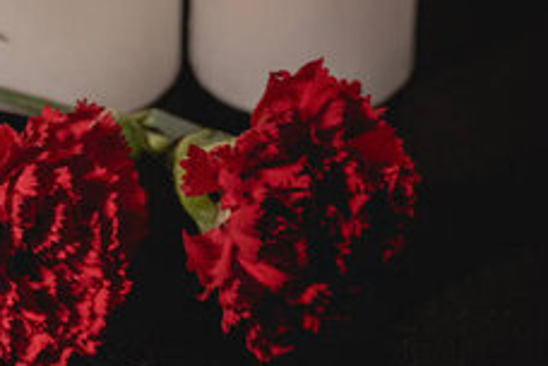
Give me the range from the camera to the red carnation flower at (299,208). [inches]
~37.7in
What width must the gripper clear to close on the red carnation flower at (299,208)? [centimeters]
~6.8cm
